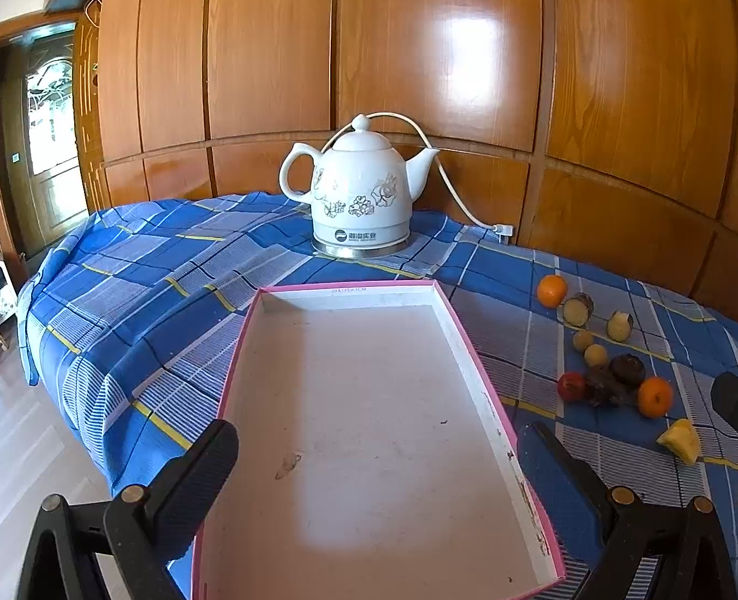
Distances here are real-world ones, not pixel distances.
how far is it pixel (511, 115) to pixel (120, 451)
Tell me briefly. -> approx 26.4in
Which is closest to the camera between pixel (511, 115) and pixel (110, 418)? Tell me briefly. -> It looks like pixel (110, 418) is nearer.
how far away is pixel (476, 421) from the camera in this shot
Tell me briefly. -> It's about 9.0in away.
Judging from the image, how far is pixel (450, 313) from pixel (317, 109)? Tell me briefly. -> Straight line: 20.9in.
What's the depth to pixel (470, 359)? Tell me briefly. -> The camera is 10.0in from pixel (470, 359).
Does pixel (120, 451) appear closer to the camera than pixel (317, 109) in this picture? (Y/N) -> Y.
What's the depth to pixel (450, 313)? Tell me briefly. -> Estimated at 11.9in.
